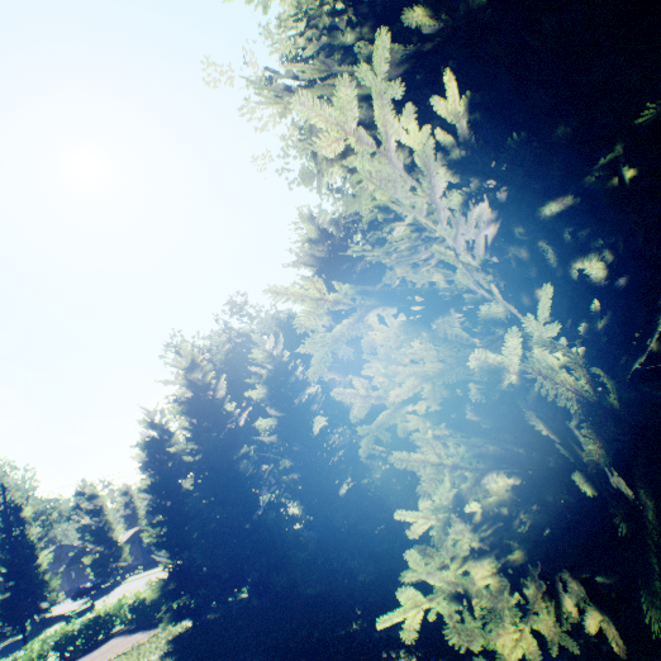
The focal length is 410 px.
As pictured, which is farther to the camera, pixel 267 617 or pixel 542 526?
pixel 267 617

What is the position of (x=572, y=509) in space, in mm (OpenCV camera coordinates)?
(2705, 2018, 4768)

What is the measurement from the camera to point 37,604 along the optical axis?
43.9m

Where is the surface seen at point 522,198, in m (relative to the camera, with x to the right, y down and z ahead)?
(1.98, -1.38, 4.36)

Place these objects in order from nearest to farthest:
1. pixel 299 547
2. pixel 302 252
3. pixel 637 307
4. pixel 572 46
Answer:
pixel 637 307 < pixel 572 46 < pixel 299 547 < pixel 302 252

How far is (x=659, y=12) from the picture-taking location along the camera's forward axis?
14.1 feet

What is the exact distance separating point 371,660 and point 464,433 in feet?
31.6

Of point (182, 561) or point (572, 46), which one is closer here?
point (572, 46)

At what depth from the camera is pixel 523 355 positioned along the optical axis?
5185 mm

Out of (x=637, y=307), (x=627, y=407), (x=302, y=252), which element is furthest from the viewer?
(x=302, y=252)

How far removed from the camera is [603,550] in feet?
15.0

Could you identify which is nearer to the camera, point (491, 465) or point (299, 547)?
point (491, 465)

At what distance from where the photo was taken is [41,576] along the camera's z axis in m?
46.2

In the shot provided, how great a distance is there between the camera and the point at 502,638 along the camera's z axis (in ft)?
15.8

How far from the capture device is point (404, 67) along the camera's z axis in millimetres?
5405

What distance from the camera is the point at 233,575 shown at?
1938 centimetres

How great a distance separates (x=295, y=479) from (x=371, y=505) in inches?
205

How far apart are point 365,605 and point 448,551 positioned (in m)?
12.6

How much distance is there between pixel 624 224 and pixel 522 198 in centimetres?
93

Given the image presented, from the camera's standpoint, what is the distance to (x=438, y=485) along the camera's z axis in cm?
493

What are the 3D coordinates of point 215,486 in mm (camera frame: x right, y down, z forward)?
(-5790, 7815, 19903)

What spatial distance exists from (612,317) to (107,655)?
3016 centimetres

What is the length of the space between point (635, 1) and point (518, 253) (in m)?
2.62
